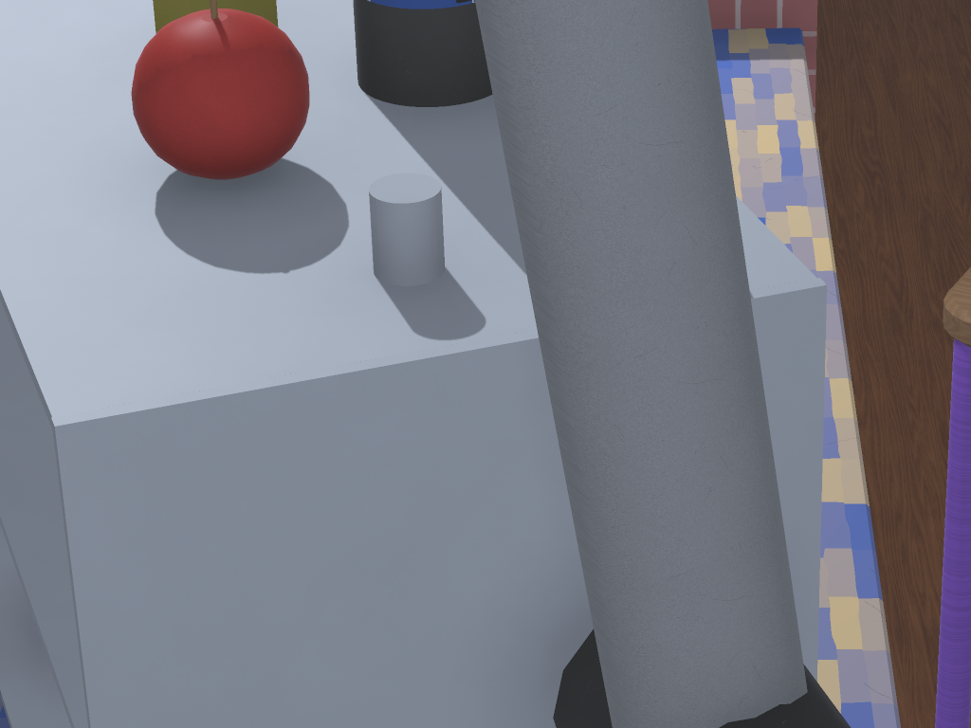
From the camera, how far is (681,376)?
838mm

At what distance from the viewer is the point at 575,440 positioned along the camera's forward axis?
0.863 metres

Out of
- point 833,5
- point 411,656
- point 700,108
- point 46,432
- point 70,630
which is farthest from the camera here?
point 833,5

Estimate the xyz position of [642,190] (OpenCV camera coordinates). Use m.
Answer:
(0.044, -0.049, 0.807)

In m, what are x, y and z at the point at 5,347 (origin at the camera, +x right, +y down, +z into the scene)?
(-0.208, -0.007, 1.254)

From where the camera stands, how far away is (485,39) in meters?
0.807

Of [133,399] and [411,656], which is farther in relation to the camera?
[411,656]

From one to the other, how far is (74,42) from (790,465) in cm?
37.0

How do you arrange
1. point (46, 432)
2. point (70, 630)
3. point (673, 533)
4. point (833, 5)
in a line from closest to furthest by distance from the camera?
point (673, 533)
point (70, 630)
point (46, 432)
point (833, 5)

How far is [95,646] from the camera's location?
3.062 ft

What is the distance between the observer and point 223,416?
91.1 cm

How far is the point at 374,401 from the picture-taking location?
0.925 meters

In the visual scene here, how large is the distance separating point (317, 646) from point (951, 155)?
2.683 meters

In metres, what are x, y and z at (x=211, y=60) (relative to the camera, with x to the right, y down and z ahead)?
(-0.096, -0.107, 1.017)

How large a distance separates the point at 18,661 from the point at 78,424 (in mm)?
425

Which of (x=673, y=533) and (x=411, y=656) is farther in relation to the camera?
(x=411, y=656)

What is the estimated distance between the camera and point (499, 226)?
101.0cm

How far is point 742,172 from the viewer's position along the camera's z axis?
1.748 meters

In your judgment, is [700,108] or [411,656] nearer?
[700,108]

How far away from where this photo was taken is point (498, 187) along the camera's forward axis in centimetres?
103.9

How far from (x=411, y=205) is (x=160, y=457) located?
0.122 meters

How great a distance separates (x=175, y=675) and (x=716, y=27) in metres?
1.088

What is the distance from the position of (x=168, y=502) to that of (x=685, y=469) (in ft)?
0.567
